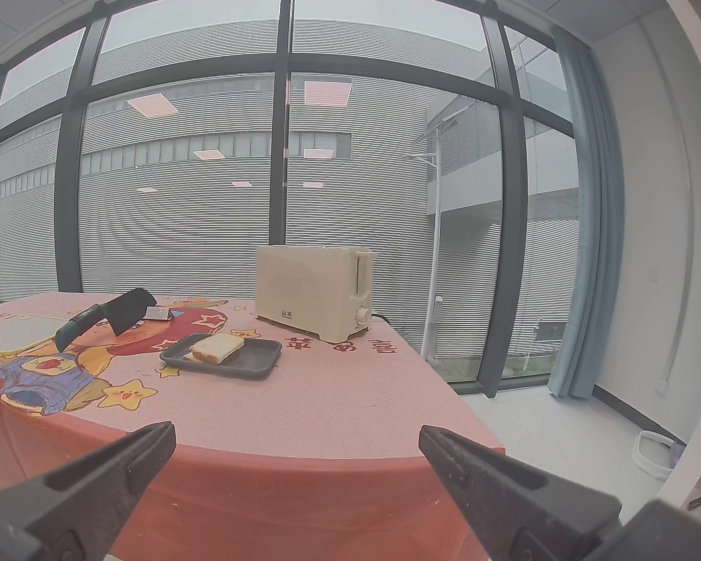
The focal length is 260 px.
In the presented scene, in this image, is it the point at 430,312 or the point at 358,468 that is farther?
the point at 430,312

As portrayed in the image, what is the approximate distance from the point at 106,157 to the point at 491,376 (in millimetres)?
2980

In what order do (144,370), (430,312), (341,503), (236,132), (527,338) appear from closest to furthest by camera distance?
(341,503) < (144,370) < (236,132) < (430,312) < (527,338)

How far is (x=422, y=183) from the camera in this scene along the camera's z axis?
1.497m

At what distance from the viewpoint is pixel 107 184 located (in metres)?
1.202

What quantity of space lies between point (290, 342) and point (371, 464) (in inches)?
10.91

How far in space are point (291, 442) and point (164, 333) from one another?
1.164 ft

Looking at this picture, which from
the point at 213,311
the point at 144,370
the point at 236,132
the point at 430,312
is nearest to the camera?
the point at 144,370

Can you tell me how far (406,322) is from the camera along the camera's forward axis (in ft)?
5.288

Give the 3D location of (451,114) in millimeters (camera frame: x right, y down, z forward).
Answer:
(651, -1014, 1461)

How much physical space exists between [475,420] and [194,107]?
1.869 meters

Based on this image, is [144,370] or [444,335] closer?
[144,370]

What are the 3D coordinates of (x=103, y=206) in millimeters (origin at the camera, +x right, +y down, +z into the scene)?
(-1569, -531, 1217)

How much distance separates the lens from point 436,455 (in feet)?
0.287

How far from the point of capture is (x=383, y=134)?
142.0cm

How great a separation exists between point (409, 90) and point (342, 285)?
60.73 inches

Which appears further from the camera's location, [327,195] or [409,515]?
[327,195]

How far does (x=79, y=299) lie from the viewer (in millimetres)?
542

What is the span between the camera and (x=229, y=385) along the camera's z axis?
10.68 inches

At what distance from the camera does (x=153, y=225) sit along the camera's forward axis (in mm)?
1306

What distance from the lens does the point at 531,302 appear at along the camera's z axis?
1.761 metres

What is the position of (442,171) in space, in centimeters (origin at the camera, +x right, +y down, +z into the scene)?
(56.1, -64.2, 150.5)

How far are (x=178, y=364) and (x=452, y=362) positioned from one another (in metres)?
1.757
